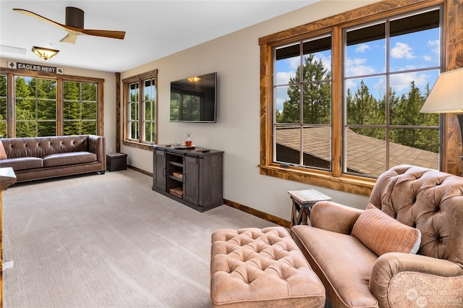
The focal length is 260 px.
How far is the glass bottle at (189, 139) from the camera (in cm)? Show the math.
Opposite edges: (188, 132), (189, 147)
Physical size ≈ 25.2 cm
Size in the image = √((189 - 188)² + (147 - 132)²) = 15 px
Distance from the camera = focal length · physical size / size in the image = 260 · 25.2 / 15 = 436.8 cm
